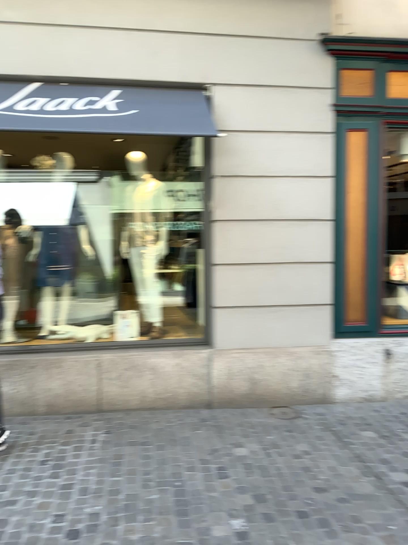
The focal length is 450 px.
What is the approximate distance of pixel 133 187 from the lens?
15.1 feet

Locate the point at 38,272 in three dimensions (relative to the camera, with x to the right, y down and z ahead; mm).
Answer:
(-1618, 16, 4418)

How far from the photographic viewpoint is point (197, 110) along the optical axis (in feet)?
12.5

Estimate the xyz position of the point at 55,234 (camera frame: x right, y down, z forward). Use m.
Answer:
(-1.47, -0.36, 4.48)

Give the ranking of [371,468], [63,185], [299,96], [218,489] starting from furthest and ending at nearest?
[63,185] → [299,96] → [371,468] → [218,489]

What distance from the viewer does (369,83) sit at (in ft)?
14.1

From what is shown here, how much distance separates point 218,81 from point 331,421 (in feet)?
10.4

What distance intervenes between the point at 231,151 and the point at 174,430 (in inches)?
97.8

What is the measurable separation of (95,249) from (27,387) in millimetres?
1466

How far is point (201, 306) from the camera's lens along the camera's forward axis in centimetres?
436

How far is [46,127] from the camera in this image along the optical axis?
3523mm

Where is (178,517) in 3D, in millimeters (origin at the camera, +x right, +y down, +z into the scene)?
(-150, 1402, 2592)

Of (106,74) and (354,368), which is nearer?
(106,74)

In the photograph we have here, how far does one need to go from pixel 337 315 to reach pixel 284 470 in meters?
1.76

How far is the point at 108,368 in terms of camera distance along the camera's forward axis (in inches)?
162

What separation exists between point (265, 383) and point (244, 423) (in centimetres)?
54

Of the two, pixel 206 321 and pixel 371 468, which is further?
pixel 206 321

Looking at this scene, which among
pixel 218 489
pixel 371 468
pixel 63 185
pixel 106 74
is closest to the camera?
pixel 218 489

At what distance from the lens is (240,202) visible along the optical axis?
4.19 m

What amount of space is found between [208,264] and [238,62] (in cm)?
185

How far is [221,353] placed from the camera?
4.26m

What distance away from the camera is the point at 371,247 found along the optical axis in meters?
4.38

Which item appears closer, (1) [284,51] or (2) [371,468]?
(2) [371,468]
